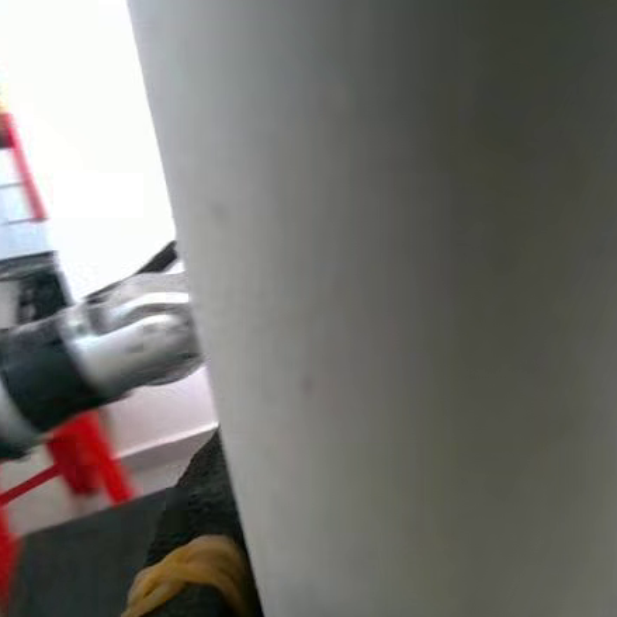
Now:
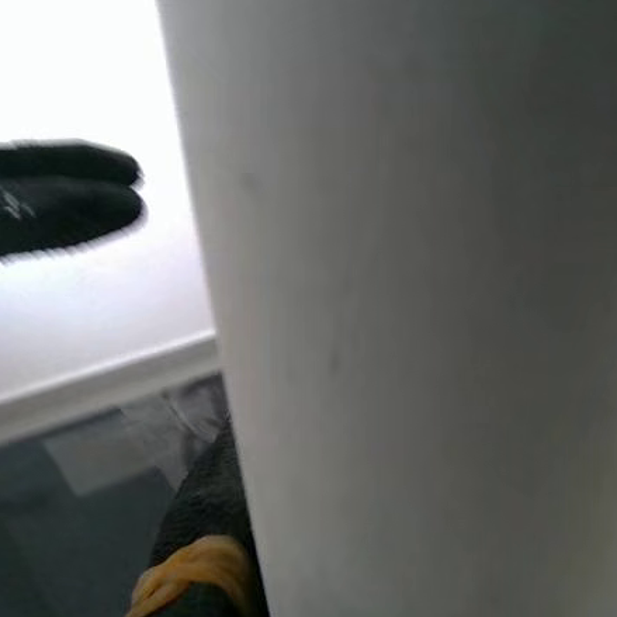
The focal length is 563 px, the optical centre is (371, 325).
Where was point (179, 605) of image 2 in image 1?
on the gripper
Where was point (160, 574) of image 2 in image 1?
on the gripper
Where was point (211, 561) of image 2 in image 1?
on the gripper
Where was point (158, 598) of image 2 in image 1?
on the gripper
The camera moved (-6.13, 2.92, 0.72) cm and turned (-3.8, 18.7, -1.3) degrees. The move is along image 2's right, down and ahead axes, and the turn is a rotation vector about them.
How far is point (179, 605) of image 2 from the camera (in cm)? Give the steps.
Match in image 1: it moves with the camera, so can't triangulate
Depth by eye ≈ 6.0 cm
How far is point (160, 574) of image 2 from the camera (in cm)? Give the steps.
Match in image 1: it moves with the camera, so can't triangulate
Depth by eye ≈ 6.2 cm
